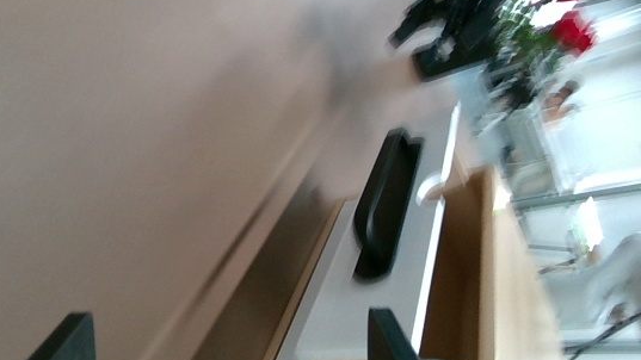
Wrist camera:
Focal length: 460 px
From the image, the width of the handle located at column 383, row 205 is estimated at 3.9 centimeters.
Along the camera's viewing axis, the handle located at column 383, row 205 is 35.5 centimeters out.
